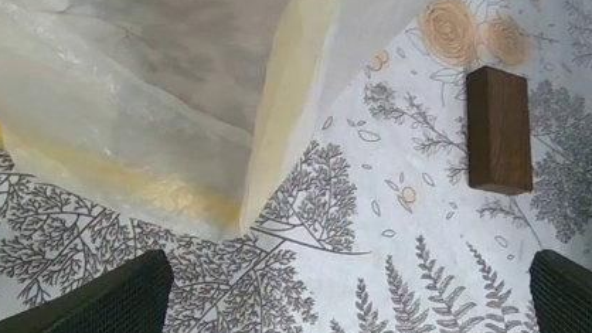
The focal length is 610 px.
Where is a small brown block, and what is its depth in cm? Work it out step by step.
Location: (499, 129)
Edges: (494, 68), (501, 192)
Span in the image = √((501 - 494)² + (192 - 68)²) = 124 px
Actual span ≈ 6.2 cm
Depth = focal length × actual span / span in the image = 610 × 6.2 / 124 = 30.5 cm
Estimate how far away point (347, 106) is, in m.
0.266
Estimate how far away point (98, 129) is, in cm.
20.7
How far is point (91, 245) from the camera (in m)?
0.200
